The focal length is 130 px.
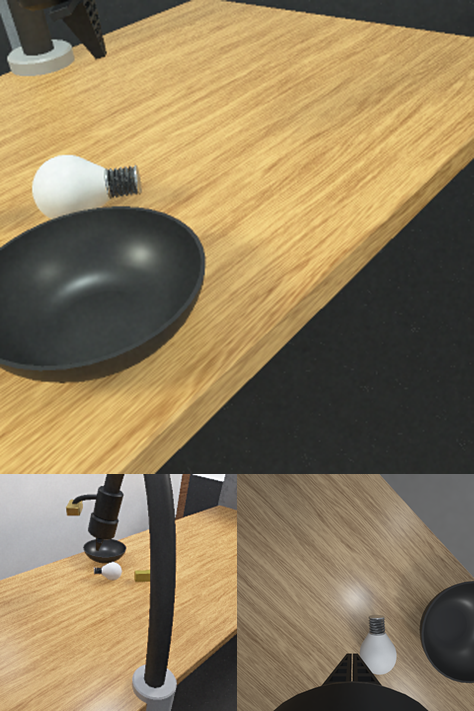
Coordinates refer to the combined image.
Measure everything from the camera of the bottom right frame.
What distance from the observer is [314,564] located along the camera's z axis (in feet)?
0.741

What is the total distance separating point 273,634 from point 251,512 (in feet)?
0.699

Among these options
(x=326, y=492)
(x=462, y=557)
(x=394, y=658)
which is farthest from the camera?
(x=462, y=557)

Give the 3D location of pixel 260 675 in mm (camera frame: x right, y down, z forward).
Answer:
(-167, 146, 229)

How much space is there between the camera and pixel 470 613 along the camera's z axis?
235 mm

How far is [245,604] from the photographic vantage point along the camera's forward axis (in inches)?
8.81

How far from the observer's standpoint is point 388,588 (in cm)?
23.2

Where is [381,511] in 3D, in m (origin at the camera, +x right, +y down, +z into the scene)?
(0.046, -0.142, 0.227)

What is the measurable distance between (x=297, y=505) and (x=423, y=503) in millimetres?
566

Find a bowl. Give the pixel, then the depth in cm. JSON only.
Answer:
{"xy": [451, 632], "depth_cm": 23.5}

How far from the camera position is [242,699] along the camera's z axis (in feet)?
0.751

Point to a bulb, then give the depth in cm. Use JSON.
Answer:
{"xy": [377, 647], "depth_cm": 18.4}

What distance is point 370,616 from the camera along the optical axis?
202 millimetres

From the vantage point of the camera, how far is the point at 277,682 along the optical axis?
0.230m

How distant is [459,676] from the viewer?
0.202m

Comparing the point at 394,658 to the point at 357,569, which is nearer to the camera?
the point at 394,658

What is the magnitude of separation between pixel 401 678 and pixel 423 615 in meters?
0.133

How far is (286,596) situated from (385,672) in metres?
0.201

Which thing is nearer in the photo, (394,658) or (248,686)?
(394,658)
